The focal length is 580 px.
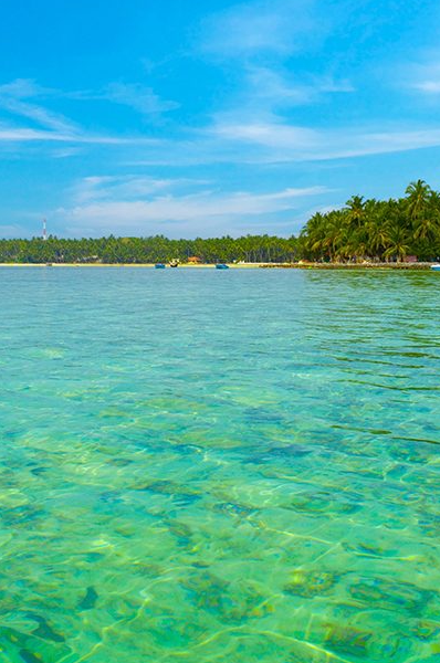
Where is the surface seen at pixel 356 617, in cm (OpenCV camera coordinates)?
(108, 227, 482)

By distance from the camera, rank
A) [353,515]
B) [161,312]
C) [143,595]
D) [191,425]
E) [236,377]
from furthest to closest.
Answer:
[161,312]
[236,377]
[191,425]
[353,515]
[143,595]

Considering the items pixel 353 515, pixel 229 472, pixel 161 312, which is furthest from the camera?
pixel 161 312

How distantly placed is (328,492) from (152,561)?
8.44 feet

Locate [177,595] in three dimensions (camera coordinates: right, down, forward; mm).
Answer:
(-365, 2243, 5135)

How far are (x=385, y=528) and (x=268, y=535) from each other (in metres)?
1.26

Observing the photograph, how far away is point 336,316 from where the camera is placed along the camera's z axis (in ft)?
101

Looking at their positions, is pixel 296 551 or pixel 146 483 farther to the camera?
pixel 146 483

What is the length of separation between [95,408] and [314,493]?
560 cm

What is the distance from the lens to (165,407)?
11.6 meters

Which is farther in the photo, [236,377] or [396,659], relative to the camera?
[236,377]

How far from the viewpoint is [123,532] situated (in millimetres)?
6288

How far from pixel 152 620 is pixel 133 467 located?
3511 millimetres

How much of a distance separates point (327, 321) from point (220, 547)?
77.0 feet

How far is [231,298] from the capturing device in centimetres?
4881

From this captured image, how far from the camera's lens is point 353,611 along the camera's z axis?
16.0 ft

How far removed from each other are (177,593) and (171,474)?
2.84m

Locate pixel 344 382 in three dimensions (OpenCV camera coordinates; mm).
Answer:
(2898, 1197, 13734)

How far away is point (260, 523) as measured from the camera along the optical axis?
651 cm

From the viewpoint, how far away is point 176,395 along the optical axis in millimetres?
12619

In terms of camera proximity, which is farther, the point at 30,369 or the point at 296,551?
the point at 30,369

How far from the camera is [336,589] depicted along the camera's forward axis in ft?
17.1

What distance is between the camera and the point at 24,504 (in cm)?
694
